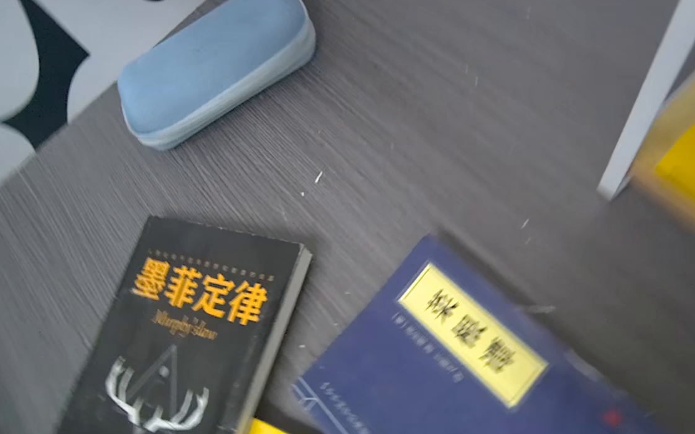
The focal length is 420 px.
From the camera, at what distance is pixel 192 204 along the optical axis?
37.0cm

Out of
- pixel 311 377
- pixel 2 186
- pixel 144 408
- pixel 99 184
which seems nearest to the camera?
pixel 311 377

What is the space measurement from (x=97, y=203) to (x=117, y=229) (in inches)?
1.45

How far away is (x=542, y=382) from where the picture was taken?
0.722 ft

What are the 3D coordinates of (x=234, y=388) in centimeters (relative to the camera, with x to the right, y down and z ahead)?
(-7.1, 10.4, 26.8)

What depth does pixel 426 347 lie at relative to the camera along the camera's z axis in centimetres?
25.0

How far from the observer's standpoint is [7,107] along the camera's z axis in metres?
0.484

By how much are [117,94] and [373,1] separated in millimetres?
262

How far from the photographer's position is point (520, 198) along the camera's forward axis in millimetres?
287

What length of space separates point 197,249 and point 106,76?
29.9 centimetres

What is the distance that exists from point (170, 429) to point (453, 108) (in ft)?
0.968

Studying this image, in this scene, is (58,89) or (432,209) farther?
(58,89)

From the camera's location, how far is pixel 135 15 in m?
0.509

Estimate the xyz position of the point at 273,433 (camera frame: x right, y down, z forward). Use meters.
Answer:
(-0.046, 0.129, 0.259)

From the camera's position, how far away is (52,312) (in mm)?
367

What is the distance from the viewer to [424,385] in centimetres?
24.0

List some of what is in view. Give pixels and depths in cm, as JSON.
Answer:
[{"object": "yellow label", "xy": [473, 337], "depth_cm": 24.3}]

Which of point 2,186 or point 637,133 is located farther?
point 2,186
